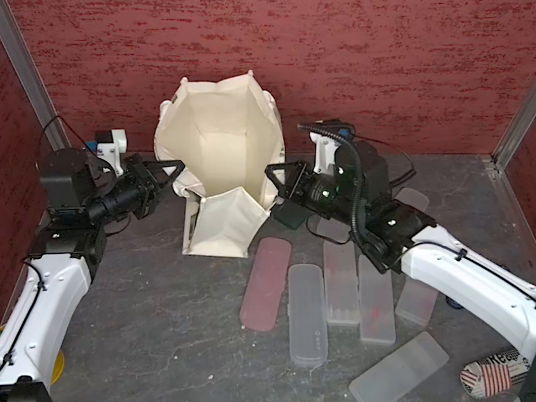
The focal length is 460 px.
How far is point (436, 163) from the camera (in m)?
1.235
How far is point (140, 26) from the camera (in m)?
0.972
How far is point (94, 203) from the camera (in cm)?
65.3
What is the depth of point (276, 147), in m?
0.790
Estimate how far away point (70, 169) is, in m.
0.589
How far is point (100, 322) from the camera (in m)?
0.934
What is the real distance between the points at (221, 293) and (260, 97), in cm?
43.2
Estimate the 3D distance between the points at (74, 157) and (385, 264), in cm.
43.9
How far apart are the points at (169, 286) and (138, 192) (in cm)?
35.4
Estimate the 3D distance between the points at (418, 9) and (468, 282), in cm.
64.4
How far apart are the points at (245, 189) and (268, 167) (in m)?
0.071
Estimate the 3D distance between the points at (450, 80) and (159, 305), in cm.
83.8
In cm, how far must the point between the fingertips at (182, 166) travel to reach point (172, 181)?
4.2
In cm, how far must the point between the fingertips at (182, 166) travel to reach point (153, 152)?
5.2
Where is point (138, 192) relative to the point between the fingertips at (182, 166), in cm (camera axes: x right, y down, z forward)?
-5.4, 4.4, -7.3
